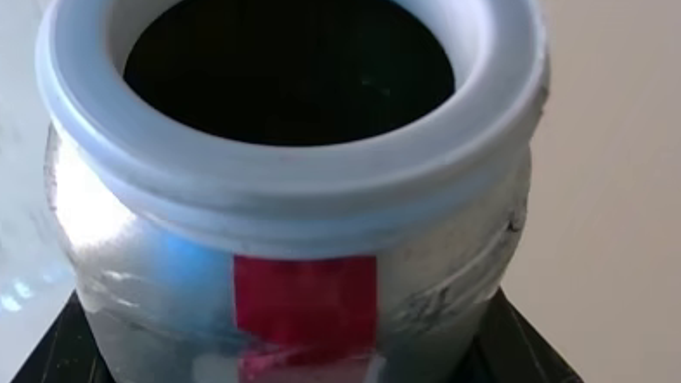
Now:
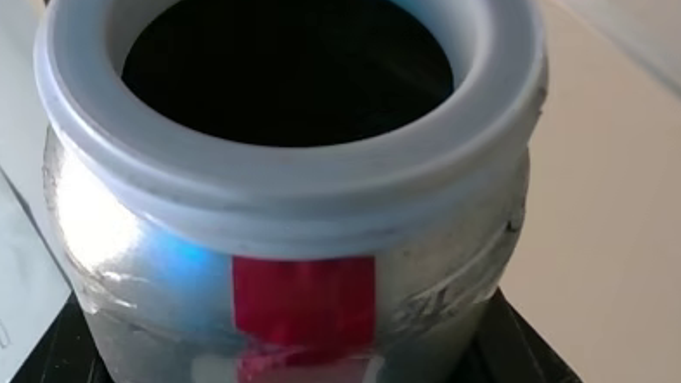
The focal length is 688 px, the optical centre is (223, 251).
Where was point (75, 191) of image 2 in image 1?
on the gripper
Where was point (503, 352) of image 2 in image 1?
on the gripper
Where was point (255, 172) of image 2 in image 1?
moved
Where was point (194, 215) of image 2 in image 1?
moved
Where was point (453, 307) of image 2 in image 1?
on the gripper
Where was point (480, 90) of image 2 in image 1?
on the gripper
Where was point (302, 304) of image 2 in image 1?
on the gripper
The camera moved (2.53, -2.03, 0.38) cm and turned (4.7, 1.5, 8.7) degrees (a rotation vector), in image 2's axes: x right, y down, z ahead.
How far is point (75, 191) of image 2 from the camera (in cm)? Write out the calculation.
In image 1: it moves with the camera, so can't triangulate
Depth ≈ 6.9 cm
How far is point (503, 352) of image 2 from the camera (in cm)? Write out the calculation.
In image 1: it moves with the camera, so can't triangulate
Depth ≈ 8.7 cm
